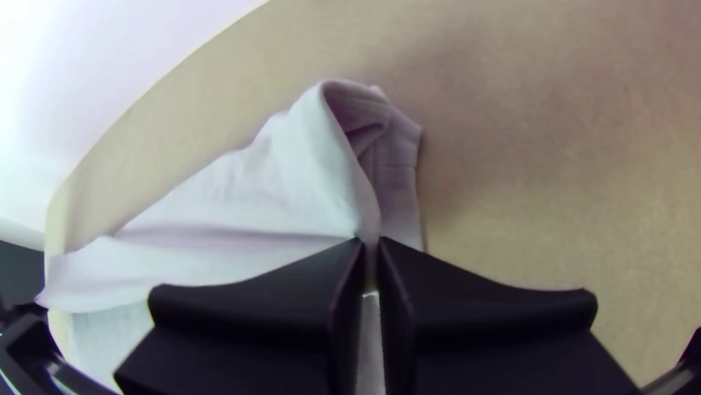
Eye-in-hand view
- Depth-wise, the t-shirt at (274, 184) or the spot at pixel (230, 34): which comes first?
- The t-shirt at (274, 184).
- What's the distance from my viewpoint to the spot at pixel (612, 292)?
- 9.5 centimeters.
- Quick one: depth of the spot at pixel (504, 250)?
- 12.2 centimeters.
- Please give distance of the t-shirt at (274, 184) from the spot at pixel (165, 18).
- 23.7 centimeters.
